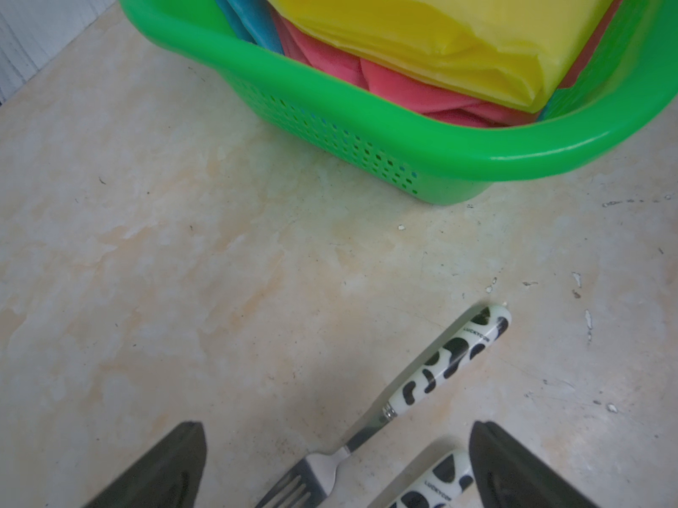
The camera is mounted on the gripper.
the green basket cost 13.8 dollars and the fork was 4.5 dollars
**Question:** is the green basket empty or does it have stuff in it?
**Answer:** has stuff in it

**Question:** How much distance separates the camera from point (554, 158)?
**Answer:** about 0.092 m

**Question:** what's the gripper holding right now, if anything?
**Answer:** nothing

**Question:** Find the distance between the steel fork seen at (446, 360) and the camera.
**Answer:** about 0.155 m

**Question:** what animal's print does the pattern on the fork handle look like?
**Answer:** cow

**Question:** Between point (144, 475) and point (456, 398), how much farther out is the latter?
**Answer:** about 0.091 m

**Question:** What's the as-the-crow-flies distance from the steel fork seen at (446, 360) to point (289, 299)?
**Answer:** about 0.098 m

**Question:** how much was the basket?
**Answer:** 13.8 dollars

